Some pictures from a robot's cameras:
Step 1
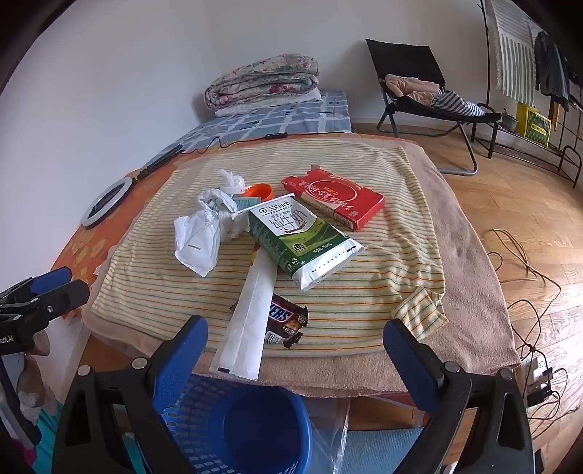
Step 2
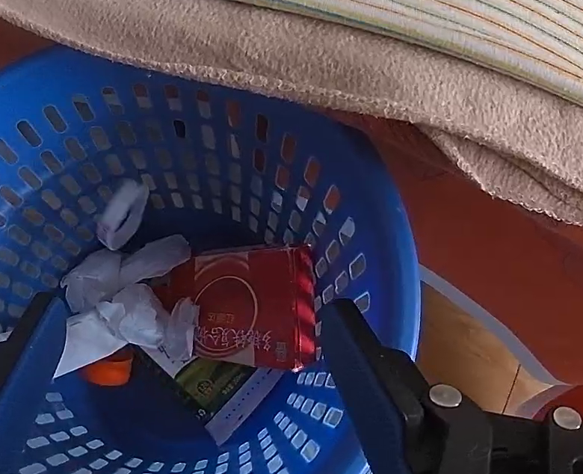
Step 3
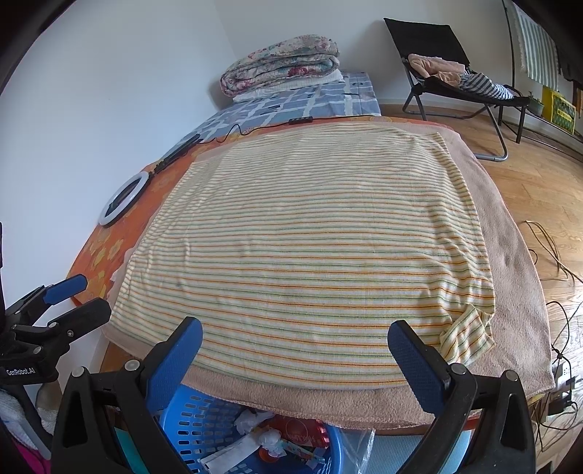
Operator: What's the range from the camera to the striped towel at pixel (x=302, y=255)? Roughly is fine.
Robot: Roughly 26 cm.
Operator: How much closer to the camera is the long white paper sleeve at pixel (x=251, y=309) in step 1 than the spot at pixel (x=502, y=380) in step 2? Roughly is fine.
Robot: 22 cm.
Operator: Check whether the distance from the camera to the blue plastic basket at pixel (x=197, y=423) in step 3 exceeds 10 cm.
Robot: Yes.
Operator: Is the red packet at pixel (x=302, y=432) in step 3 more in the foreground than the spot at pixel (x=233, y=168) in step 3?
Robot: Yes.
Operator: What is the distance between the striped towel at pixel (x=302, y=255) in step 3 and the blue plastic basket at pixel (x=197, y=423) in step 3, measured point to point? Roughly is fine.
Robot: Roughly 33 cm.
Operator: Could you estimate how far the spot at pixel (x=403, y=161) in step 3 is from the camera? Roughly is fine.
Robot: Roughly 32 cm.
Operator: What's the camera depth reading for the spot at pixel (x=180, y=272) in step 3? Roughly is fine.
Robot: Roughly 29 cm.
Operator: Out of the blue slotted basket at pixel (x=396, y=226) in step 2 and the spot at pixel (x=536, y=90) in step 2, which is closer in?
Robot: The spot at pixel (x=536, y=90) in step 2.
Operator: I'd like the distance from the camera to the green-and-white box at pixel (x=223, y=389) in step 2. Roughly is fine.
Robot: Roughly 34 cm.
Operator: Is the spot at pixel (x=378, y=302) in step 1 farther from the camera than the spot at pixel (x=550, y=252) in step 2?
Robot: Yes.
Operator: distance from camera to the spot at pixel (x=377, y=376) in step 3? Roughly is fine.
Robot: Roughly 16 cm.
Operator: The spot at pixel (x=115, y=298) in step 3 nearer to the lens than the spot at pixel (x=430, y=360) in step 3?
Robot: No.
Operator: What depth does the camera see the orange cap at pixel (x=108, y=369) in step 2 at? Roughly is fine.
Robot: Roughly 33 cm.
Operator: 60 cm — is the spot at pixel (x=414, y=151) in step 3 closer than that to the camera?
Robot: Yes.
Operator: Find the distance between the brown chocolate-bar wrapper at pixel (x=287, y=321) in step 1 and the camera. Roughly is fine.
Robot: Roughly 22 cm.
